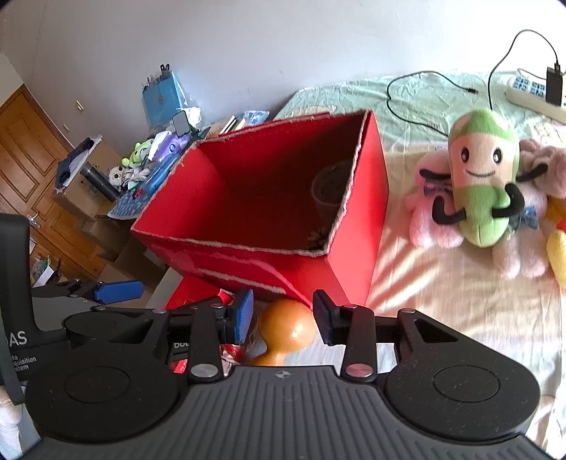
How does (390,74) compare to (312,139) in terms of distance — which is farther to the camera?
(390,74)

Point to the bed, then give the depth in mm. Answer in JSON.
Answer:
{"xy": [460, 301], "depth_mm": 218}

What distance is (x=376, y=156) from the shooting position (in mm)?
271

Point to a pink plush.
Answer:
(435, 226)

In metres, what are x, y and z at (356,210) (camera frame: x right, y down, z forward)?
(0.059, -0.015, 0.212)

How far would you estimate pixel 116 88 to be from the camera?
0.987m

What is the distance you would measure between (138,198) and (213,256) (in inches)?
27.19

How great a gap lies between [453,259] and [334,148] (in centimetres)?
19.9

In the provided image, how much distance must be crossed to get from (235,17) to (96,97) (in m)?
1.090

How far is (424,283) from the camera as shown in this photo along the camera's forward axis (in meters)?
0.249

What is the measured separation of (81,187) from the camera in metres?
0.968

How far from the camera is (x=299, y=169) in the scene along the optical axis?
1.252 feet

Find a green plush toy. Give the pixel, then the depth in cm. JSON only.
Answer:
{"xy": [485, 180], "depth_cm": 18.0}

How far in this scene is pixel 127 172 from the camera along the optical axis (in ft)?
3.139

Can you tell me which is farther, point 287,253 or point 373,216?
point 373,216

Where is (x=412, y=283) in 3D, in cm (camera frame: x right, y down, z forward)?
(13.7, 5.8, 25.5)

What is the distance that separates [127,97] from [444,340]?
144.0 centimetres

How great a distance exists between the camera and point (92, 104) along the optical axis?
1.167 m

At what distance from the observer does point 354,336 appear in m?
0.072

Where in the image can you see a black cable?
(388,96)

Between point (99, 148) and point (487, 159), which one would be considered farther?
point (99, 148)

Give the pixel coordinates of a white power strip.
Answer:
(531,92)
